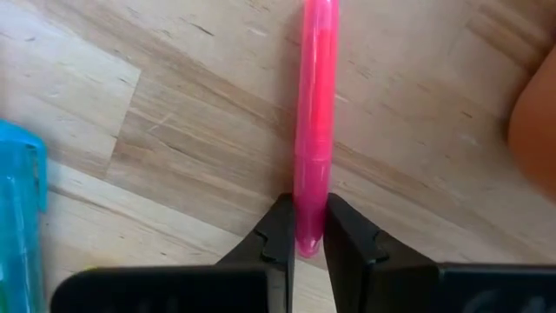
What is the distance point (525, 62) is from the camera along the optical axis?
9.2 centimetres

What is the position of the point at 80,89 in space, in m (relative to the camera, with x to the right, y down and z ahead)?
(-0.064, -0.021, 0.087)

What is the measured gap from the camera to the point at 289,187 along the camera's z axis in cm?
10.3

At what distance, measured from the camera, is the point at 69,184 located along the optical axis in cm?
9.8

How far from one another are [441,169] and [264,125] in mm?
68

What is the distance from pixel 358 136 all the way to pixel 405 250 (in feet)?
0.15

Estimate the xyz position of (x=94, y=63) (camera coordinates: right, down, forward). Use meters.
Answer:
(-0.058, -0.029, 0.085)

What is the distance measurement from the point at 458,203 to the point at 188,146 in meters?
0.10

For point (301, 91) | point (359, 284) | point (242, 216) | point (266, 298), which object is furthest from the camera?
point (242, 216)

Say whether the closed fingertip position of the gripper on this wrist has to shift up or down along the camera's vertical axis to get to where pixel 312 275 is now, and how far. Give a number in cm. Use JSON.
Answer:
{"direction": "down", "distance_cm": 3.1}

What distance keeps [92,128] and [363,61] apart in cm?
9.1

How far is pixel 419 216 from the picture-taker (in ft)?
0.36

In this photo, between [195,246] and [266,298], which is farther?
[195,246]

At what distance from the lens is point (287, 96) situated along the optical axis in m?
0.09

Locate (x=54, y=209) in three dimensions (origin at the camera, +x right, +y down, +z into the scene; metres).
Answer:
(-0.083, 0.019, 0.101)

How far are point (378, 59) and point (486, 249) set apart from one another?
0.313ft

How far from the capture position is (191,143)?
0.313ft

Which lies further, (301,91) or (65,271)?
(65,271)

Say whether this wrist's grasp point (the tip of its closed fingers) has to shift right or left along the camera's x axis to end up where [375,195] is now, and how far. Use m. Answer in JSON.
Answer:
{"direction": "right", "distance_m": 0.025}

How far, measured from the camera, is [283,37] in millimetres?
86

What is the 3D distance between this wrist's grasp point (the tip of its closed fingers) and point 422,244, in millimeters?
51

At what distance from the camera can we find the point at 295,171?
0.09 m

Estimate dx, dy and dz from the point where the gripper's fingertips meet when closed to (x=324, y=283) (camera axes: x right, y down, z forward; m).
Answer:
(0.007, 0.035, 0.011)

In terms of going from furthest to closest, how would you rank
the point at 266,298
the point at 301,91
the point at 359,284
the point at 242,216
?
the point at 242,216
the point at 301,91
the point at 359,284
the point at 266,298

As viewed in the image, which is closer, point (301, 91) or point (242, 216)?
point (301, 91)

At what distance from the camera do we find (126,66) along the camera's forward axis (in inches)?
3.38
